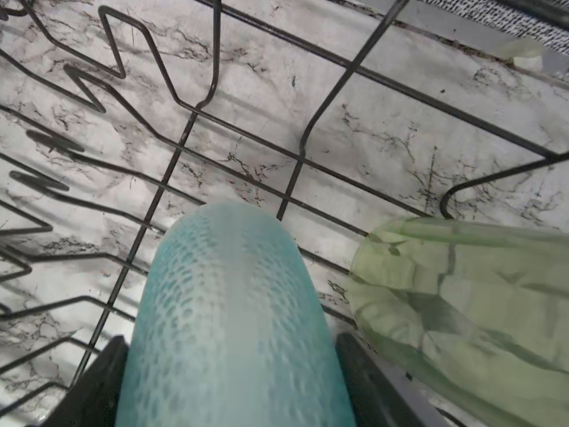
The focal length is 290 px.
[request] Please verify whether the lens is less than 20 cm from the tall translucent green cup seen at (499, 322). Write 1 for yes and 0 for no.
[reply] 1
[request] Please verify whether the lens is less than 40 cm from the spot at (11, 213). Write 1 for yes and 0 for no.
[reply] 1
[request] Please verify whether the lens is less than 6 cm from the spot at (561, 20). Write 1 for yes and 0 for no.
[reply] 0
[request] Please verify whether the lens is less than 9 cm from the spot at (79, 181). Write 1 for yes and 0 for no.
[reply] 0
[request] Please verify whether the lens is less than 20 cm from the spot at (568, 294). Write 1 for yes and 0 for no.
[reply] 1
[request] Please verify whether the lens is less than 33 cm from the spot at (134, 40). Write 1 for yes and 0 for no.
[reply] 1
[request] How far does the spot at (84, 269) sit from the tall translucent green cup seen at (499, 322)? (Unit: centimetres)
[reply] 21.5 cm
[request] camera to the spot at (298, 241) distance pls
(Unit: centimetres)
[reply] 21.4 cm
